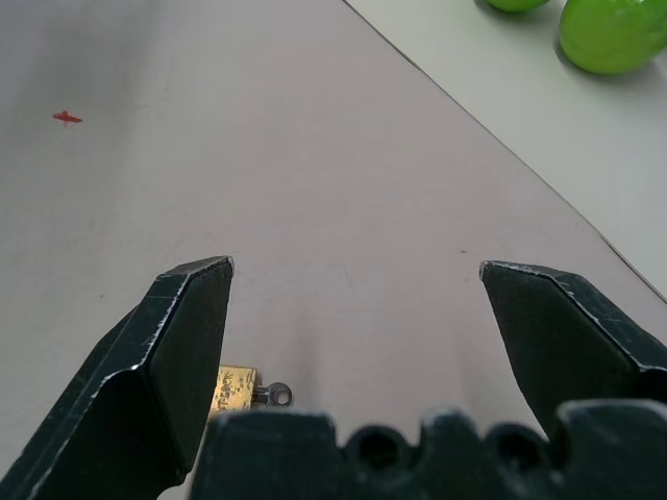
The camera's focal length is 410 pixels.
please estimate depth for the key at (x=279, y=393)
[inches] Return JSON.
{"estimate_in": 6}
What depth does the camera see point (x=233, y=378) at, in inches? Return JSON.
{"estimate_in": 6}
In this picture, how far from the camera is point (x=527, y=226), in inches? Return JSON.
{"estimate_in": 9}
What is the direct line distance between the key at (x=279, y=393) and point (x=141, y=86), in inches? Return JSON.
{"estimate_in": 7}
From where this photo was taken, how far away is point (x=544, y=239), in inches? Return JSON.
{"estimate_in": 9}
In this picture, how far from the camera is point (x=527, y=234), in inches? Return JSON.
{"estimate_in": 9}
what depth is point (x=141, y=86) at
[inches] Return JSON.
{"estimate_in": 9}
What's the z-distance of point (x=381, y=219) from the camera, in inches? Return JSON.
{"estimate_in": 8}
